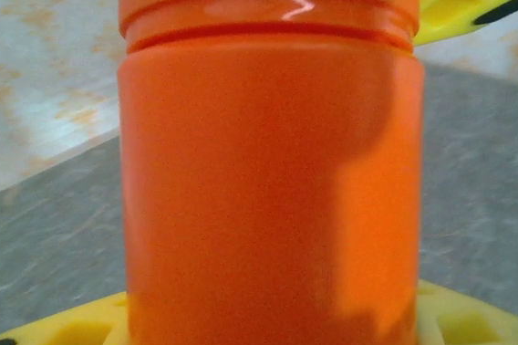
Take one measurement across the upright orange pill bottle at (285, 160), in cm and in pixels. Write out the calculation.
Actual span ≈ 4.8 cm
Edge pixels: (122, 160), (419, 160)
Span in pixels = 419 - 122 = 297 px
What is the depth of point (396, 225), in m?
0.055
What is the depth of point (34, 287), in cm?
28.1
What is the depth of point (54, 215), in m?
0.347
